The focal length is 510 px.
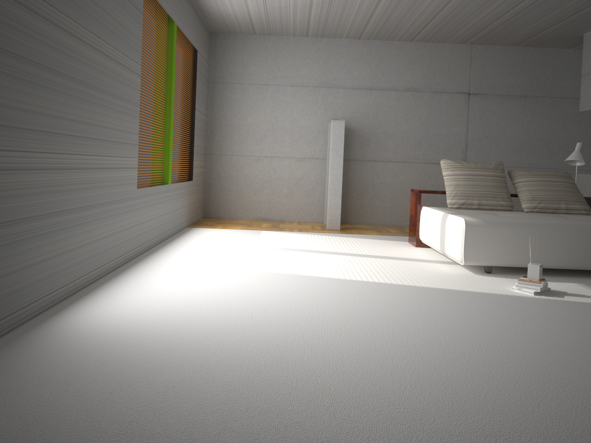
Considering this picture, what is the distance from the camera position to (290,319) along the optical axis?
10.6 feet

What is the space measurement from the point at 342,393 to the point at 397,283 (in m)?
2.23

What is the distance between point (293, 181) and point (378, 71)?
2368 mm

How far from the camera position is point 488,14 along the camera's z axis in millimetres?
6850

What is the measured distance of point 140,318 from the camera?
3123 mm

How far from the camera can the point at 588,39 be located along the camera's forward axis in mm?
7545

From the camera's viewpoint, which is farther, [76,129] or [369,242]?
[369,242]

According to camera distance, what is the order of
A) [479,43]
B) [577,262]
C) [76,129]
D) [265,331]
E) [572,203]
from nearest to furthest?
1. [265,331]
2. [76,129]
3. [577,262]
4. [572,203]
5. [479,43]

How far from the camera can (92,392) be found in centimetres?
214

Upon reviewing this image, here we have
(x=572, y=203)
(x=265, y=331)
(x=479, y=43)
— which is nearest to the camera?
(x=265, y=331)

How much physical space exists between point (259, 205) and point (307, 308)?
5.42 meters

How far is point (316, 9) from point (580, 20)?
3661mm

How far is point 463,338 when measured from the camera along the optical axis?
9.87 feet

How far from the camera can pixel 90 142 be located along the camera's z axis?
367 centimetres

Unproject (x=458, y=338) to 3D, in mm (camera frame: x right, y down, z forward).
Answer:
(933, 666, 3004)

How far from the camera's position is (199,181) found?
8255mm

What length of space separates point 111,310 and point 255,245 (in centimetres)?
293

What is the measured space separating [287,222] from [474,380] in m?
6.27

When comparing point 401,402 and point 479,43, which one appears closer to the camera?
point 401,402

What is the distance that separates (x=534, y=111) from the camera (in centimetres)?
866

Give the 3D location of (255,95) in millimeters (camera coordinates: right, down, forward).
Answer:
(-677, -2136, 8588)

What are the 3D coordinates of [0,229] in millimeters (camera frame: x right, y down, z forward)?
(-1488, 38, 2607)

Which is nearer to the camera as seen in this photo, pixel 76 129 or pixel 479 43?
pixel 76 129
